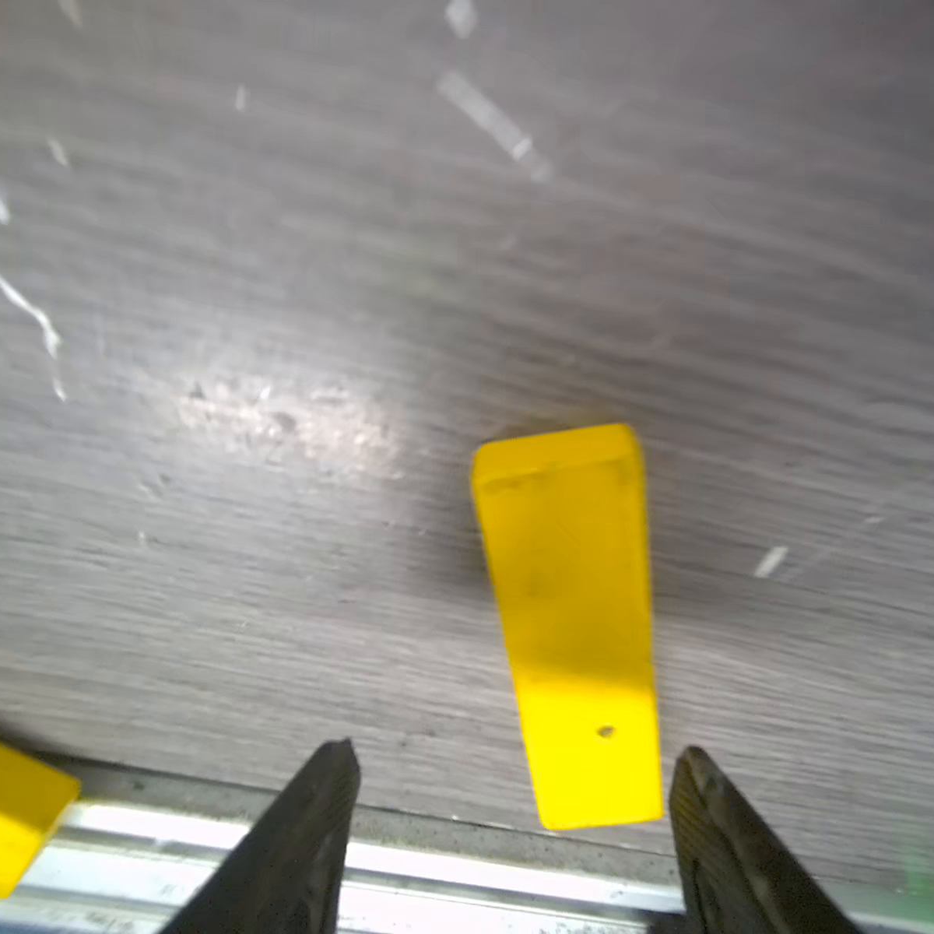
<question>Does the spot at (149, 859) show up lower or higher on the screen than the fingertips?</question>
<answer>lower</answer>
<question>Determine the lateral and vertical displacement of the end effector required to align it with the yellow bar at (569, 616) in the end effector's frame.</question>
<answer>0.2 in right, then 0.8 in up</answer>
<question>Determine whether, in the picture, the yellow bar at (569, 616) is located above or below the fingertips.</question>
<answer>above</answer>
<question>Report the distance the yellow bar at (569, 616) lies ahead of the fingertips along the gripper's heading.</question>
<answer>0.5 in</answer>
